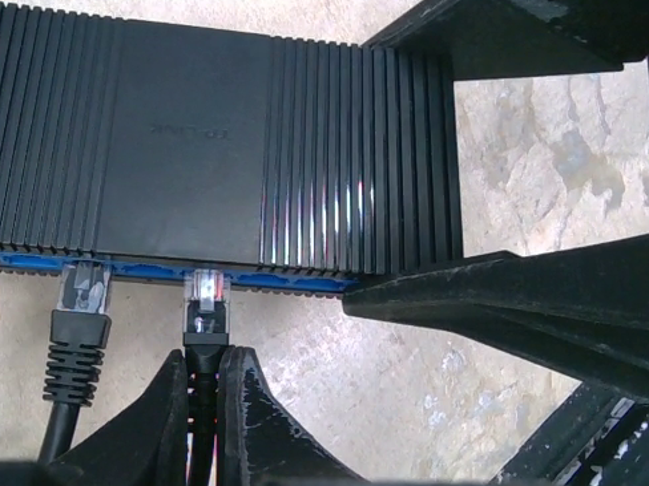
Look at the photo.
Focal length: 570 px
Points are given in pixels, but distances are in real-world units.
distance from pixel (x=478, y=177) to pixel (x=41, y=82): 189 millimetres.
distance from pixel (x=283, y=315) to pixel (x=628, y=260): 136 millimetres.
distance from pixel (x=129, y=15) to pixel (x=353, y=324): 144 millimetres.
